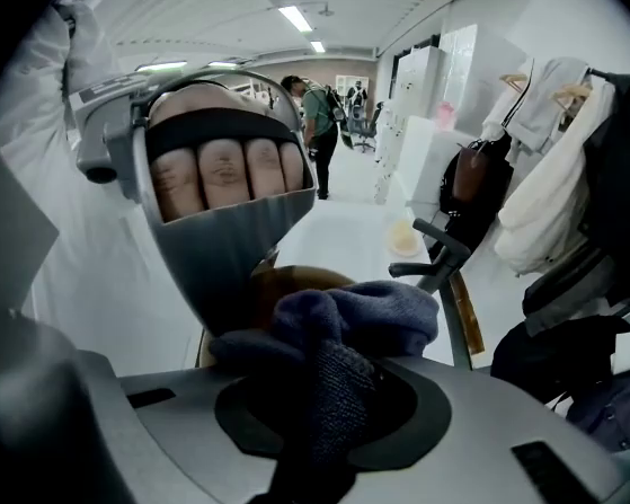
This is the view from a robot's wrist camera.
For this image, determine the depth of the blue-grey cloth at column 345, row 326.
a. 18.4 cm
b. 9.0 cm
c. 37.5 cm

b. 9.0 cm

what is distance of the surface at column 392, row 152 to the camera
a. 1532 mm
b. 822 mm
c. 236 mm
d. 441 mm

a. 1532 mm

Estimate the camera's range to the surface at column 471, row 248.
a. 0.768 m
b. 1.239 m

a. 0.768 m

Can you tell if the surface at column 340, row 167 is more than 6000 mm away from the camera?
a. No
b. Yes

a. No

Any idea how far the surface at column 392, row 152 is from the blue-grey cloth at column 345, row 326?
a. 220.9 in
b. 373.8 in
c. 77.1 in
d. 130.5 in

c. 77.1 in

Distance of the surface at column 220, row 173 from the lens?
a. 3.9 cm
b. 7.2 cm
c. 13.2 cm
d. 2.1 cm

b. 7.2 cm

